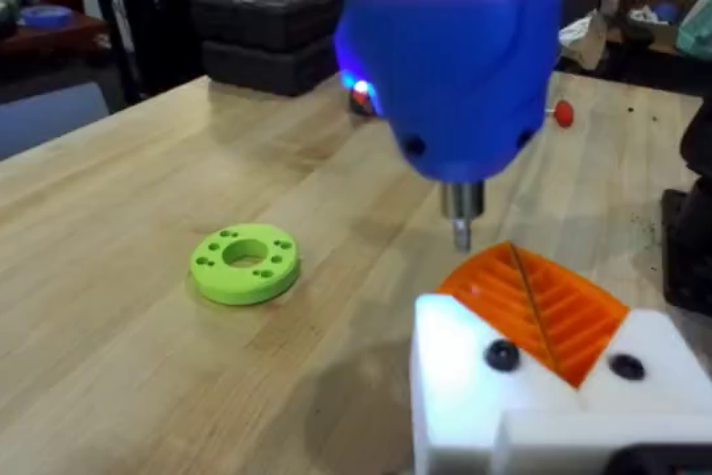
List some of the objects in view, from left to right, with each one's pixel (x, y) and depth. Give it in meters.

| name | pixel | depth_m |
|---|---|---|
| lime green plastic ring | [237, 264] | 0.419 |
| black tool case | [274, 46] | 0.694 |
| blue electric screwdriver | [460, 86] | 0.096 |

